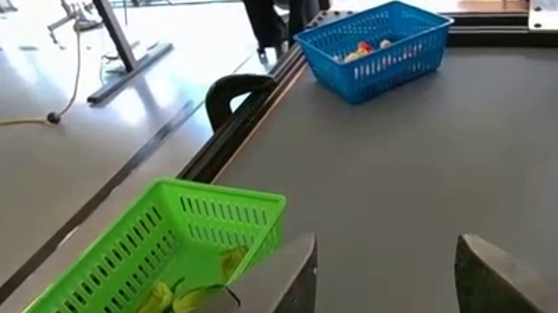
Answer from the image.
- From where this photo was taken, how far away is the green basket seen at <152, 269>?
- 348 mm
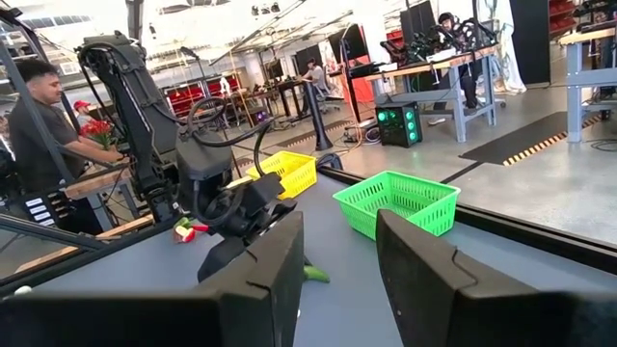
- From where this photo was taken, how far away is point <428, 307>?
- 70 mm
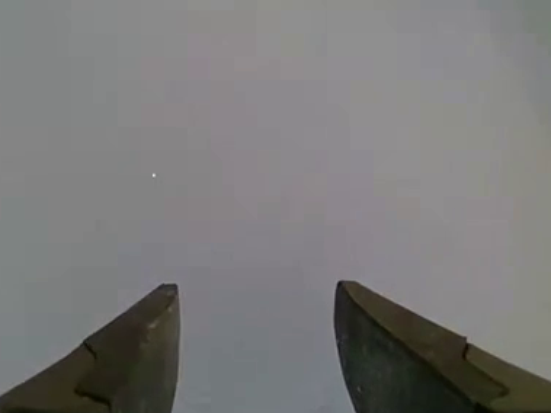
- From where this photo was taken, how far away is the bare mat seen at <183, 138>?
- 175 mm
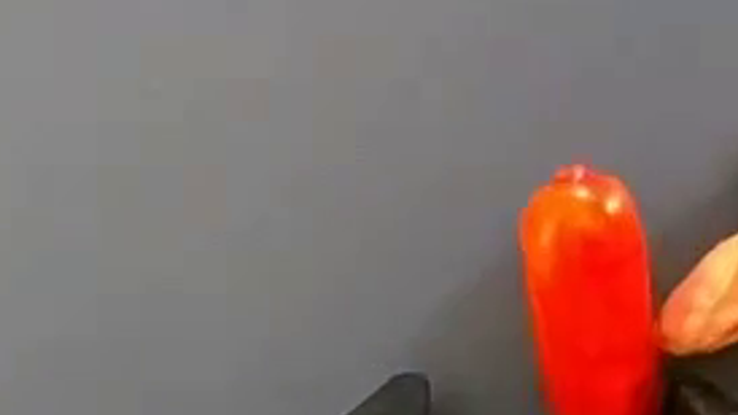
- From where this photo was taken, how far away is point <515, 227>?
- 109 mm
